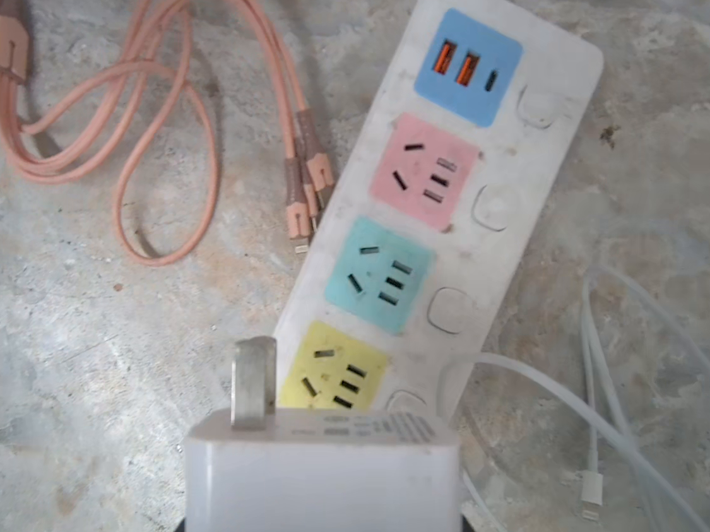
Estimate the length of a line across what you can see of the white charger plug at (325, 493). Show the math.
Real size ≈ 4.7 cm
Endpoints: (186, 492), (460, 494)
Size in pixels = sqrt((460 - 186)^2 + (494 - 492)^2) = 274 px
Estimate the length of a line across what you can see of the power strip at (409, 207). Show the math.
Real size ≈ 7.8 cm
Endpoints: (341, 178), (522, 256)
Size in pixels = sqrt((522 - 341)^2 + (256 - 178)^2) = 197 px
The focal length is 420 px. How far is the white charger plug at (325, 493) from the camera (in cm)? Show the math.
Distance from the camera = focal length * real size / size in pixels = 420 * 4.7 / 274 = 7.2 cm
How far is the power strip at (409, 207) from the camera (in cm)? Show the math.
Distance from the camera = focal length * real size / size in pixels = 420 * 7.8 / 197 = 16.6 cm
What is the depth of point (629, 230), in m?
0.200
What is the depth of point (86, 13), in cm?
19.6
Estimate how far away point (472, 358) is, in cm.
16.9
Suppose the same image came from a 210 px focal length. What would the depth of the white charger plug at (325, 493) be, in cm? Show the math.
Distance from the camera = focal length * real size / size in pixels = 210 * 4.7 / 274 = 3.6 cm
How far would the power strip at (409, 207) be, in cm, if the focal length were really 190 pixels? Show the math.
Distance from the camera = focal length * real size / size in pixels = 190 * 7.8 / 197 = 7.5 cm
